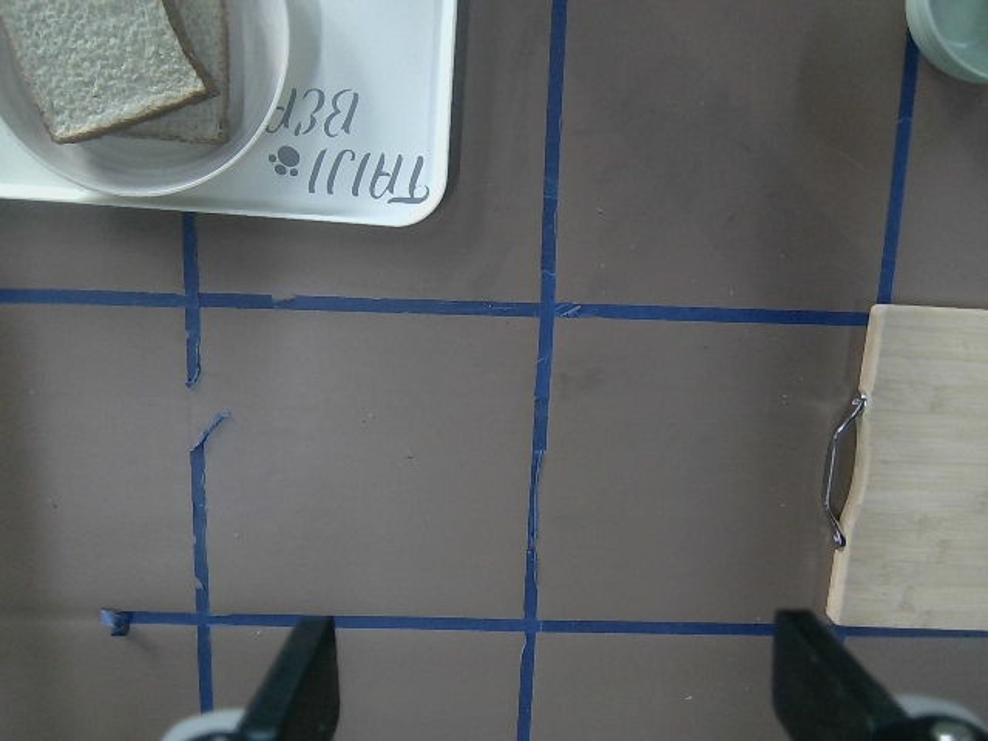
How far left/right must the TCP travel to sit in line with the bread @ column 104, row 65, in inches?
left: 9.8
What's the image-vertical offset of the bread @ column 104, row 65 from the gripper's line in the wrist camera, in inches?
up: 8.3
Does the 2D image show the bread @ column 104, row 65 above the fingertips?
yes
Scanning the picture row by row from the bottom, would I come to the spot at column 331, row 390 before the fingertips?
no
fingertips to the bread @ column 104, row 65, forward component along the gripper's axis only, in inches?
11.6
